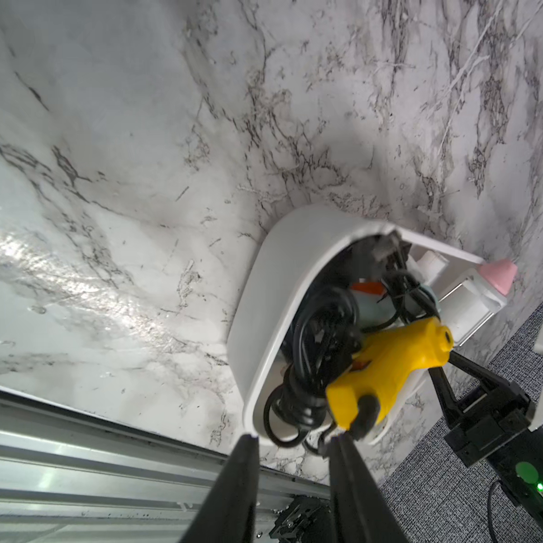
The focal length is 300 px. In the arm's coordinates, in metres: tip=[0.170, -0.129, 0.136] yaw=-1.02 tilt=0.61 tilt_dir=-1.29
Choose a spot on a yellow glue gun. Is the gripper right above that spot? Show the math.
Yellow glue gun: pixel (411, 347)
Spot straight below the gripper: (172, 259)
Offset right in the image: about 0.097 m
Offset up in the image: about -0.036 m
Image right, in the arm's axes = (cos(yaw), sin(yaw)) = (cos(-1.02), sin(-1.02)) = (0.523, -0.852)
Image up, in the arm's axes = (-sin(yaw), cos(yaw)) = (0.852, 0.523)
Move = offset right * image right + offset up * image up = 0.097 * (0.523, -0.852) + (-0.036) * (0.852, 0.523) = (0.020, -0.101) m
Goal = tip + move = (0.170, -0.129) + (0.020, -0.101) = (0.190, -0.230) m
Distance to move = sqrt(0.020^2 + (-0.101)^2) = 0.103 m
Lined up (within 0.02 m)? 0.103 >= 0.02, so no
